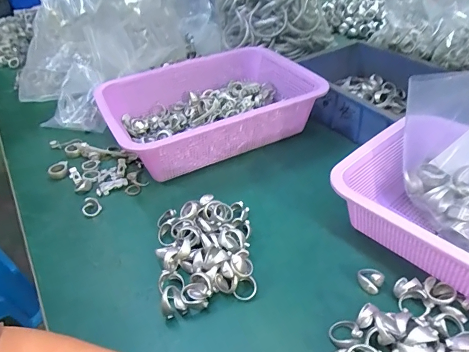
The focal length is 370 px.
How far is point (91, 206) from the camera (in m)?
0.453
